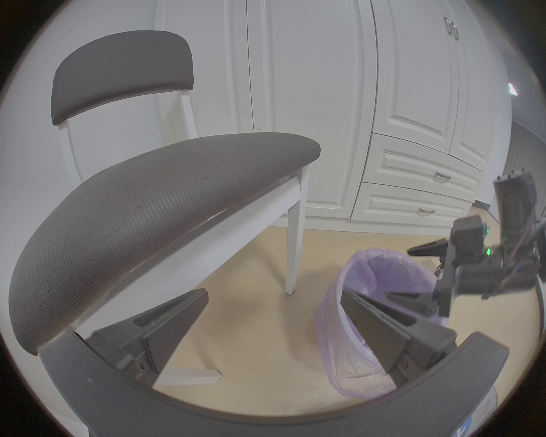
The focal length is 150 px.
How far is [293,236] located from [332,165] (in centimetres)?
34.8

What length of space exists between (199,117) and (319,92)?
42.2 cm

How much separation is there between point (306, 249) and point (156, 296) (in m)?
0.57

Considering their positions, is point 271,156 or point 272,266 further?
point 272,266

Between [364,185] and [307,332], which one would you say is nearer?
[307,332]

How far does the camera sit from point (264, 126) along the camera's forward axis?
444 mm

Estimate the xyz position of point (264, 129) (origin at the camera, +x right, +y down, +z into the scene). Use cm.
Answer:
(-2.9, -30.2, 45.2)

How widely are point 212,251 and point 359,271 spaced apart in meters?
0.27

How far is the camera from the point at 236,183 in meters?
0.09

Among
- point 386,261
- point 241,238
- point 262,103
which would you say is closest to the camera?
point 241,238

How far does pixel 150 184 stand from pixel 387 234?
2.859 ft

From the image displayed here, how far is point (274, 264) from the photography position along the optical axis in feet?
1.79

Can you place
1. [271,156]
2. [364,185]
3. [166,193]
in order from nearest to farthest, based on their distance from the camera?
[166,193] → [271,156] → [364,185]

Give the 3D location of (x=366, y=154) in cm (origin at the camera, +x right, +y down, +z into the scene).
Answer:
(33.2, -22.6, 44.0)

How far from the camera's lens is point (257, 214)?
163mm

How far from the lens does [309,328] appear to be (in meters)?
0.35

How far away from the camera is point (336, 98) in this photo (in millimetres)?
352

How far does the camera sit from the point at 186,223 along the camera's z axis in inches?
2.75

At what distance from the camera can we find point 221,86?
371mm

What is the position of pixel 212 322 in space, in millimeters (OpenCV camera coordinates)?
(-180, 311, 370)

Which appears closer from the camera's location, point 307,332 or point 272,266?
point 307,332

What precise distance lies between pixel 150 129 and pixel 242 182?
875 millimetres

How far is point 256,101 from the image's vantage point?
39.6 cm
